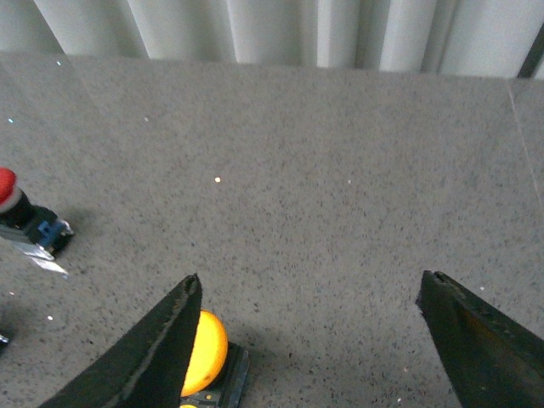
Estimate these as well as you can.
**Depth to pixel (348, 195), please. Answer in millimeters. Roughly is fine.**
301 millimeters

**Depth to pixel (239, 193), please. Answer in millimeters. Roughly is fine.**
314 millimeters

**Depth to pixel (393, 123), please. Answer in millimeters. Roughly is fine.**
356 millimeters

**Depth to pixel (257, 342), please. Answer in millimeters. Roughly is fine.**
227 millimeters

**Depth to pixel (392, 305), please. Answer in millimeters. Roughly is fine.**
235 millimeters

